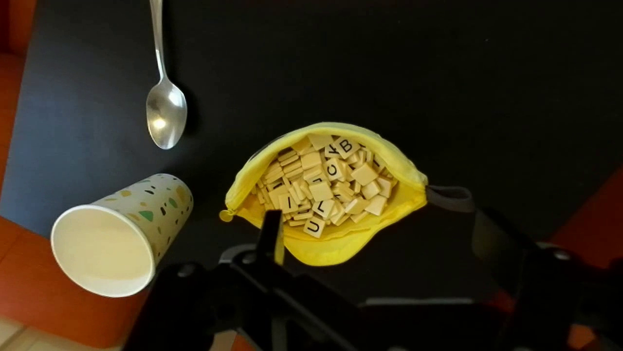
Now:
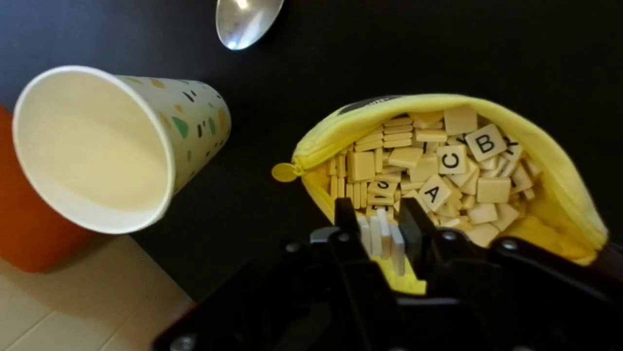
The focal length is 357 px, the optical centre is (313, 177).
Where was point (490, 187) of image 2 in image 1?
[362, 173]
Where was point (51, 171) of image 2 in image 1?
[84, 270]
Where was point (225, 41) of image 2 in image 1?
[161, 146]
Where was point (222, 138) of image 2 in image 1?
[186, 205]
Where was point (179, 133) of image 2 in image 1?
[147, 220]
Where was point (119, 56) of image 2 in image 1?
[104, 176]
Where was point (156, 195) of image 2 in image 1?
[146, 264]
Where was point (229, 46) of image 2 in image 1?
[164, 147]
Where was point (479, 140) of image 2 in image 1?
[342, 144]
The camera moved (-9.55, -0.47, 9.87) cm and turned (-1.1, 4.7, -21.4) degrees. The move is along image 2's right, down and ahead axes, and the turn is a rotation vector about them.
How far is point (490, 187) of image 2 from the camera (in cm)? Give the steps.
Same point in image 1: (362, 173)
Lens distortion: small
With the camera's turn undone = (362, 173) rotated by (1.1, -4.7, 21.4) degrees = (332, 179)
Parallax in x = 332 − 490 = -158 px
Pixels from centre = 332 − 313 = 19 px
Depth = (focal length × move right − pixels from centre × move ahead) ÷ parallax = (357 × (-9.55) − 19 × 9.87) ÷ (-158) = (-3409.35 − 187.53) ÷ (-158) = -3596.88 ÷ (-158) = 22.8 cm
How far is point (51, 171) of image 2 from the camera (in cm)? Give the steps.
Same point in image 1: (84, 270)
Lens distortion: small
With the camera's turn undone = (84, 270) rotated by (1.1, -4.7, 21.4) degrees = (23, 168)
Parallax in x = 23 − 51 = -28 px
Pixels from centre = 23 − 313 = -290 px
Depth = (focal length × move right − pixels from centre × move ahead) ÷ parallax = (357 × (-9.55) − (-290) × 9.87) ÷ (-28) = (-3409.35 − (-2862.3)) ÷ (-28) = -547.05 ÷ (-28) = 19.5 cm
